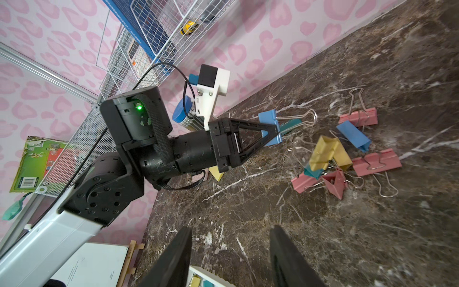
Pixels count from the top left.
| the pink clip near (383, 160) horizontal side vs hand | Right. |
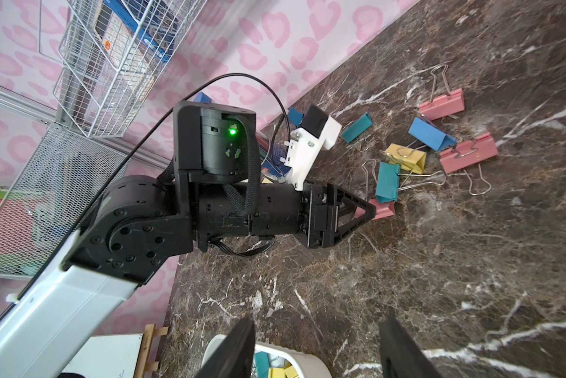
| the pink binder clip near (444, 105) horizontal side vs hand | Right. |
